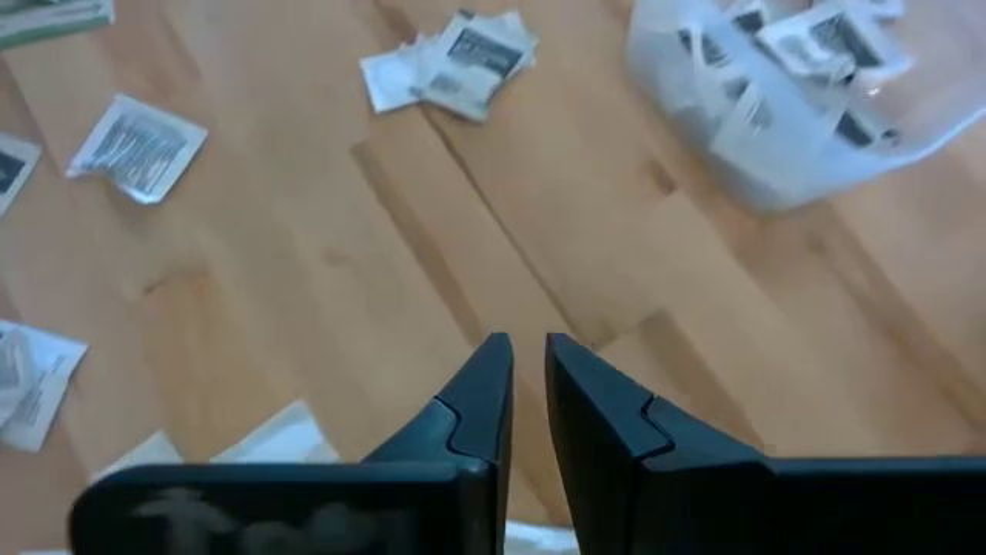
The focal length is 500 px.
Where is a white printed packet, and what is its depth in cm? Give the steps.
Pixel: (142, 145)
Endpoints: (121, 190), (155, 109)
Apparent size = √((155 - 121)² + (190 - 109)²) = 88 px
Actual size ≈ 4.7 cm
Distance = focal length · actual size / apparent size = 500 · 4.7 / 88 = 26.7 cm
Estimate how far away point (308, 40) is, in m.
0.27
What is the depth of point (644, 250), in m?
0.25
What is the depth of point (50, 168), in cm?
25.8
